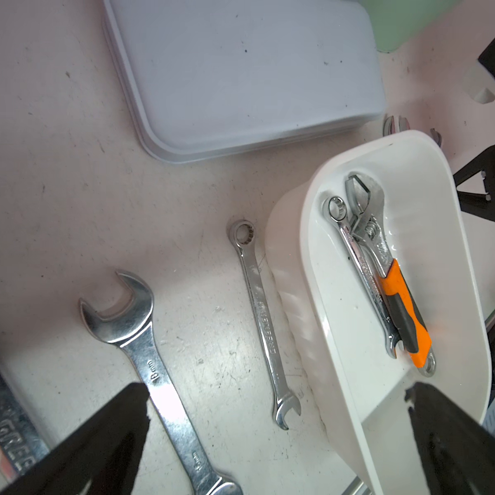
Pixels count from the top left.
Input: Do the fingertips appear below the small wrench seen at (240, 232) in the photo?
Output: yes
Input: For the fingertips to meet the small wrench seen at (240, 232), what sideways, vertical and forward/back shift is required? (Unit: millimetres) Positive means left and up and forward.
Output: 26, 7, 115
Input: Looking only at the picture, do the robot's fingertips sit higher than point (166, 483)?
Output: yes
